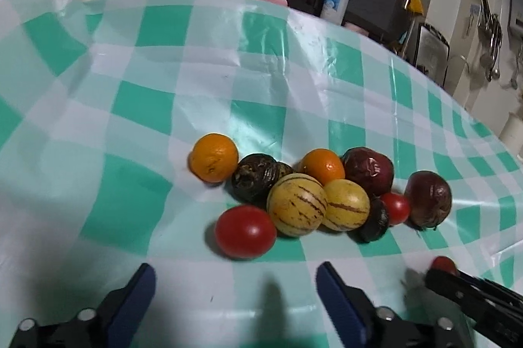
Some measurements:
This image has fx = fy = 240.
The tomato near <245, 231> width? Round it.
approx. 4 cm

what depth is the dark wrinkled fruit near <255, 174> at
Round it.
approx. 18 cm

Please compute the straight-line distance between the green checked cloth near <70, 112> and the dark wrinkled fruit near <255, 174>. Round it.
approx. 15 cm

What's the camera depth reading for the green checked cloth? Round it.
approx. 12 cm

